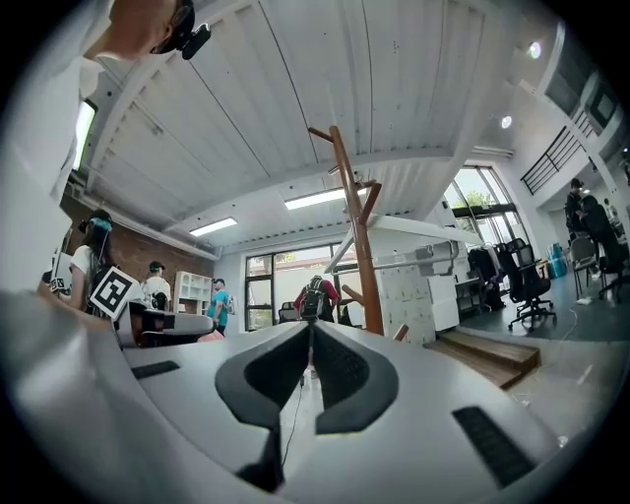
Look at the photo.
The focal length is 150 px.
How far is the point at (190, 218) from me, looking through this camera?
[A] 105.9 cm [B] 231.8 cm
[B]
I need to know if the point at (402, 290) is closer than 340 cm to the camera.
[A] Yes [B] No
[A]
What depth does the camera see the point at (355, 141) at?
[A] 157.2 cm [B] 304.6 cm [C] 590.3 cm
[A]
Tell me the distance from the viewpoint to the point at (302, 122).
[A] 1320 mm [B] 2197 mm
[A]
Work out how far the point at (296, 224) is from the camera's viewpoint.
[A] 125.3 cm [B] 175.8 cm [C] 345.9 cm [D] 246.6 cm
[C]
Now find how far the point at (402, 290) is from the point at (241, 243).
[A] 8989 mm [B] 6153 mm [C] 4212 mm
[C]
